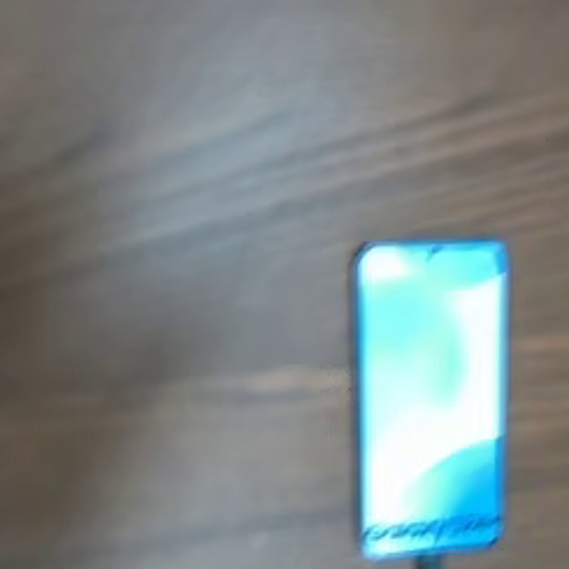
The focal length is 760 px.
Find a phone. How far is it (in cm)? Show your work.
Location: (428, 282)
Edge pixels: (430, 240), (430, 553)
Span in the image = 553 - 240 = 313 px
True span ≈ 15.9 cm
Distance = focal length × true span / span in the image = 760 × 15.9 / 313 = 38.6 cm
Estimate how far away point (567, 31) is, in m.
0.37
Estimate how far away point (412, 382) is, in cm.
37.1
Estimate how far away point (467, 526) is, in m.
0.39
